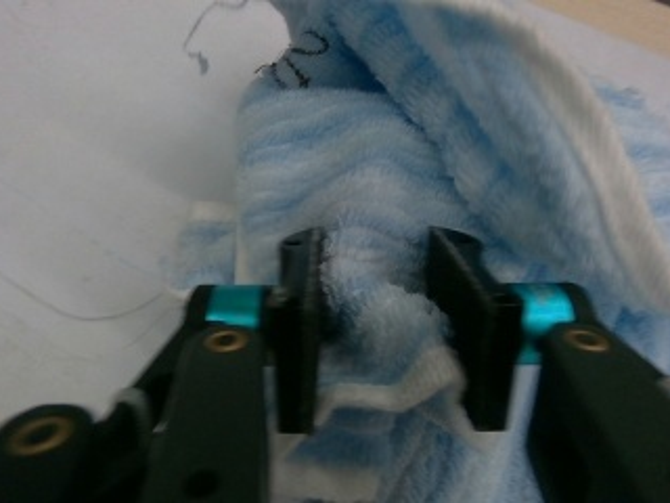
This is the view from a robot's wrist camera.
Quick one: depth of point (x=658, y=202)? It's roughly 107 mm from the lens.
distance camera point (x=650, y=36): Somewhere near 210 mm.
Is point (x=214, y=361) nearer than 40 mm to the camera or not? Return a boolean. False
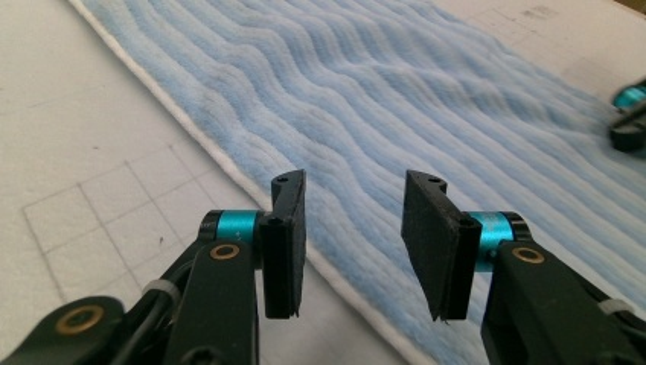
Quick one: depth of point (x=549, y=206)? It's roughly 175 mm from the lens.
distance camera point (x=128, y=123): Somewhere near 161 mm.
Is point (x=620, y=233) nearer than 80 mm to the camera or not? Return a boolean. False
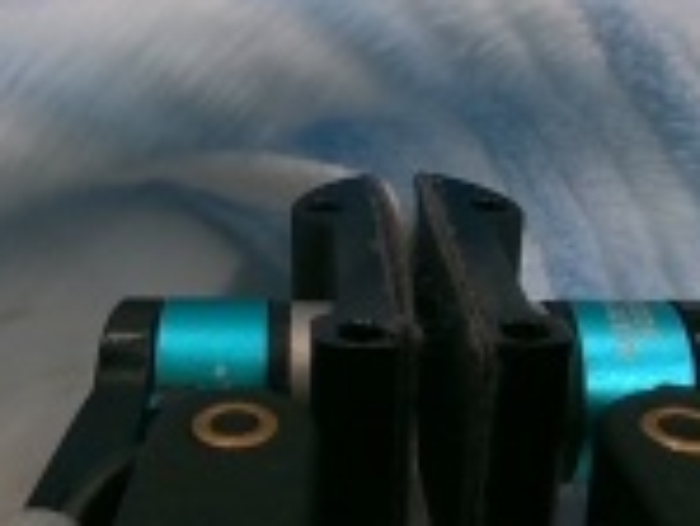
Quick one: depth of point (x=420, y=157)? It's roughly 143 mm from the lens.
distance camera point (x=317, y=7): Somewhere near 129 mm.
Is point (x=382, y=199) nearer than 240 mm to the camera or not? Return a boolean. True
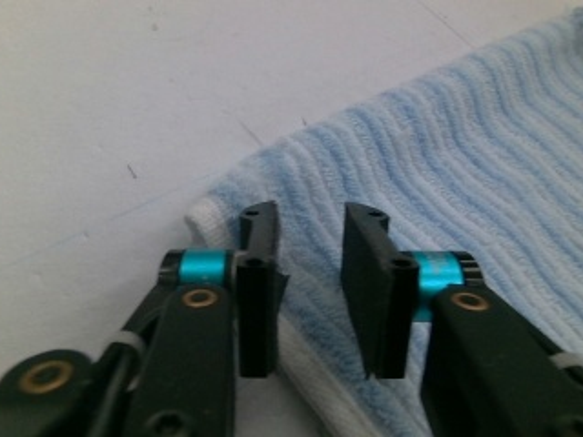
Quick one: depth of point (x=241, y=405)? It's roughly 89 mm from the lens.
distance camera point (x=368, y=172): Somewhere near 136 mm.
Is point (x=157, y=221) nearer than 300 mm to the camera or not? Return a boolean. True
